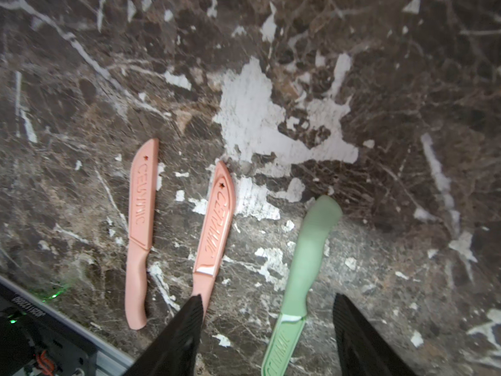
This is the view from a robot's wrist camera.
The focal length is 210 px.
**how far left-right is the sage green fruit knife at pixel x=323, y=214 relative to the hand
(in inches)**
Approximately 1.4 in to the right.

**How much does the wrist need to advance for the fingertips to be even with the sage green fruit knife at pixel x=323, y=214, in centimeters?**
It's 5.3 cm.

